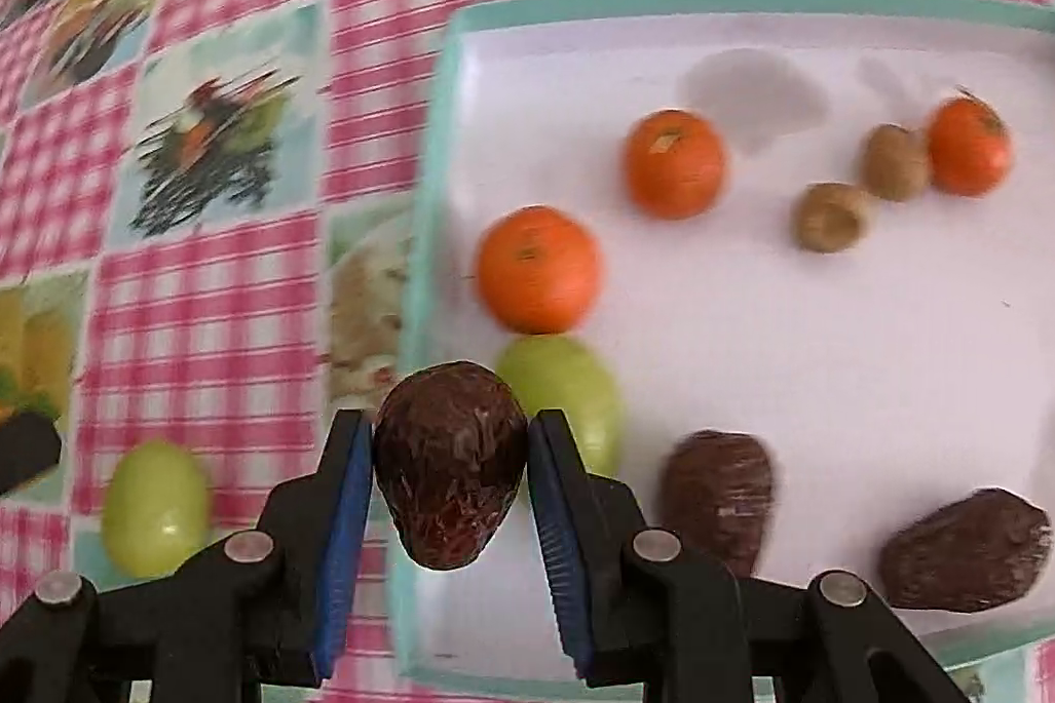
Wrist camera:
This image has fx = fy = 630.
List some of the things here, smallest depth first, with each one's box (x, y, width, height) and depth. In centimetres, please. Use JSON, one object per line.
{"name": "green apple", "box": [495, 335, 129, 142], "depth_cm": 16.4}
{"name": "green apple", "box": [101, 440, 110, 139], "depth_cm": 18.6}

